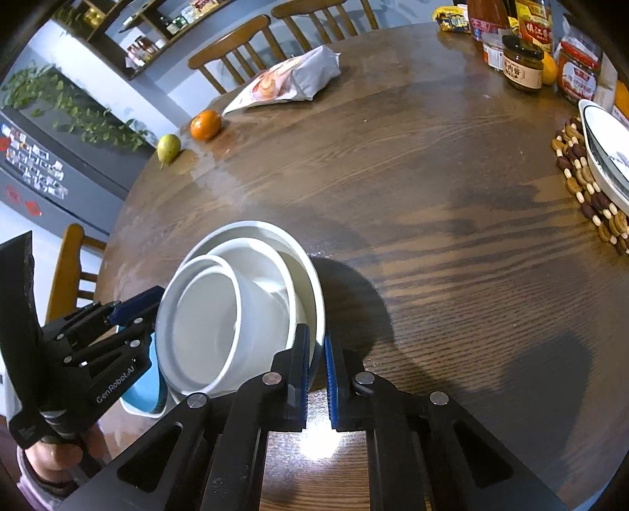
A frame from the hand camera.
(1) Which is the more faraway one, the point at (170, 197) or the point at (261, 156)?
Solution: the point at (170, 197)
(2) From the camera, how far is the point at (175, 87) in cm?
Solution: 95.1 centimetres
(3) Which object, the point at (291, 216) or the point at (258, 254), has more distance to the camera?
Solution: the point at (291, 216)
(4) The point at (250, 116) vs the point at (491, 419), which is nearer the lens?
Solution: the point at (491, 419)
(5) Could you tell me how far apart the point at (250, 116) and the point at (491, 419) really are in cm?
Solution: 48.4 centimetres
